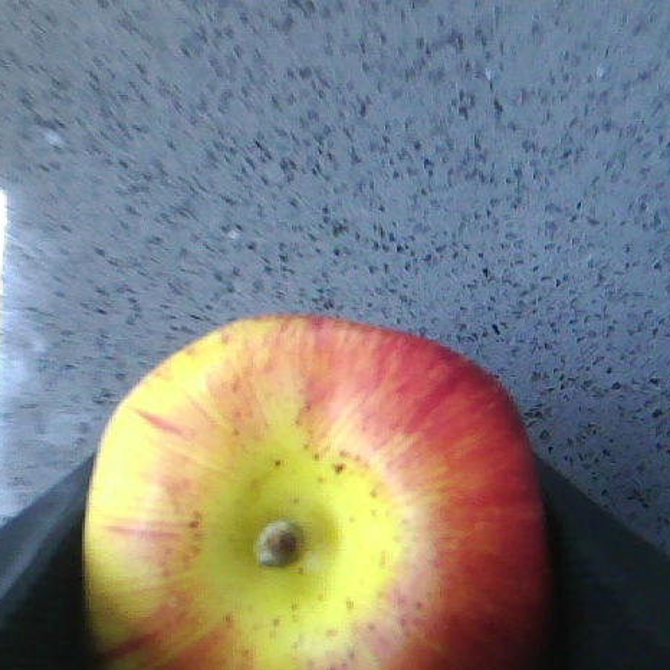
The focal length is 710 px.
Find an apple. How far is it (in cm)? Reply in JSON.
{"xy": [315, 516], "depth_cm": 9.3}
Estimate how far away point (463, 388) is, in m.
0.096
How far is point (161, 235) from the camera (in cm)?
21.5
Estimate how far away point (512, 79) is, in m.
0.210
